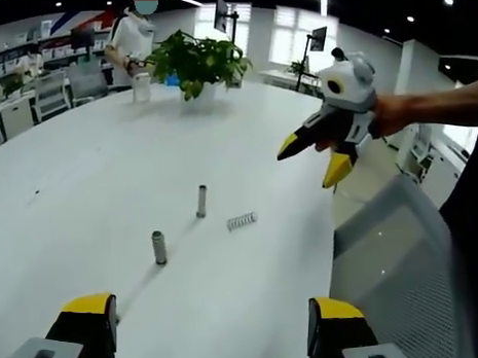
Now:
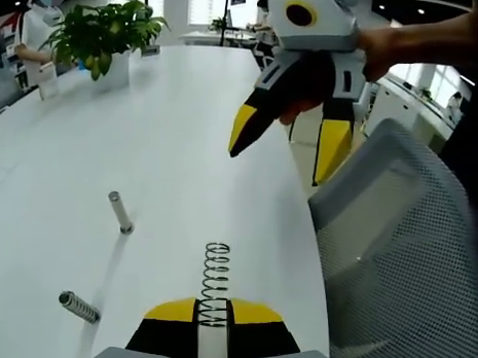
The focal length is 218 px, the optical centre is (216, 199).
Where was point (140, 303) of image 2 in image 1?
[198, 261]
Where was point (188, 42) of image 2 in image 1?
[267, 81]
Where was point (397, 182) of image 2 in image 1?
[400, 221]
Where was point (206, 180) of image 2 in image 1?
[263, 198]
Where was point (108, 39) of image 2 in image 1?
[203, 69]
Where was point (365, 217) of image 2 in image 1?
[374, 247]
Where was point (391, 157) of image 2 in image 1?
[399, 202]
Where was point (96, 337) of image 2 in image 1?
[157, 274]
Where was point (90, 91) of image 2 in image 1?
[179, 107]
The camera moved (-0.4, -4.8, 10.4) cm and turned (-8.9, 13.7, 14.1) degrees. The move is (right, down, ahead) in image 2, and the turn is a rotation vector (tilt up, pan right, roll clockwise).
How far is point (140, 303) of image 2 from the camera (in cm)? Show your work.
Match in image 1: (198, 261)
Lens distortion: too large to triangulate
Depth by eye ≈ 18.2 cm
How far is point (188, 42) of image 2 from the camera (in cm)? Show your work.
Match in image 1: (267, 81)
Lens distortion: too large to triangulate
Depth by eye ≈ 262.1 cm
